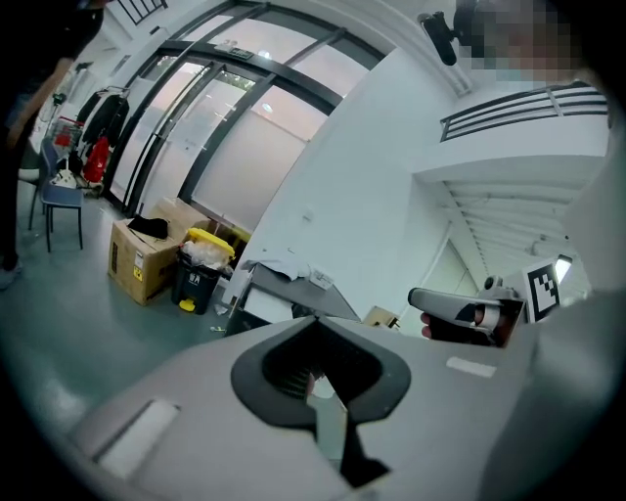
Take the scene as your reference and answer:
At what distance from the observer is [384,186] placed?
145.2 cm

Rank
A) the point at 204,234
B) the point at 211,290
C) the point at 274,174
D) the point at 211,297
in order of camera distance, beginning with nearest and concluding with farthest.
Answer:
the point at 204,234, the point at 211,290, the point at 211,297, the point at 274,174

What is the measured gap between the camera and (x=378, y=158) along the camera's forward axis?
135.9 cm

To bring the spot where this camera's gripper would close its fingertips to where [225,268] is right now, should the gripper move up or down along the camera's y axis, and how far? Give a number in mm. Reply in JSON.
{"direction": "down", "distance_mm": 99}

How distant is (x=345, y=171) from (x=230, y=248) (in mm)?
1232

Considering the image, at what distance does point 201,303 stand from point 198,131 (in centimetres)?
180.4

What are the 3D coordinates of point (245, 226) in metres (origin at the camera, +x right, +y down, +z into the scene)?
(-0.777, -0.253, 1.542)

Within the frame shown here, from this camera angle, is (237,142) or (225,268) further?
(237,142)

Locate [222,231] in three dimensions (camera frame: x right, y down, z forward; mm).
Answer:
(-1078, -208, 1554)

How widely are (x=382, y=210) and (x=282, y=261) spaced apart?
129.6cm

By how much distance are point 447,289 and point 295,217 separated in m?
3.35

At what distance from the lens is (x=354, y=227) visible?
4.837 ft

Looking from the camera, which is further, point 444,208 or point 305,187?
point 444,208

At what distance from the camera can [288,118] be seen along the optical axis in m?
1.35

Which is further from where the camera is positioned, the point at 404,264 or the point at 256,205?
the point at 404,264

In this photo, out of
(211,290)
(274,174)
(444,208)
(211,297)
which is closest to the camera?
(211,290)

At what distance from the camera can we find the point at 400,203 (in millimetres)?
1545

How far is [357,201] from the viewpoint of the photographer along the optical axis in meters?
1.42

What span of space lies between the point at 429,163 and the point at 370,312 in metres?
1.96

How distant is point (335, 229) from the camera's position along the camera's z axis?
1433 mm

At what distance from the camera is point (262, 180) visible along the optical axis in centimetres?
145.6

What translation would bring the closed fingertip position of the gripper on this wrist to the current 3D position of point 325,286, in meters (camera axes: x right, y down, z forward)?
(0.054, 0.169, 0.757)

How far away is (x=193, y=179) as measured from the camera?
4.039ft

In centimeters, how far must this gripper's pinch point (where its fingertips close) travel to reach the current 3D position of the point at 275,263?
63.3

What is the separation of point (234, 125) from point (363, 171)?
4.935 ft

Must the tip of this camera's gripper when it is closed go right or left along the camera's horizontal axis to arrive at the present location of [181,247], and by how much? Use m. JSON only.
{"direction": "left", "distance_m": 0.928}

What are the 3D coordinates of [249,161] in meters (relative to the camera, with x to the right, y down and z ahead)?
(-0.699, -0.940, 1.379)
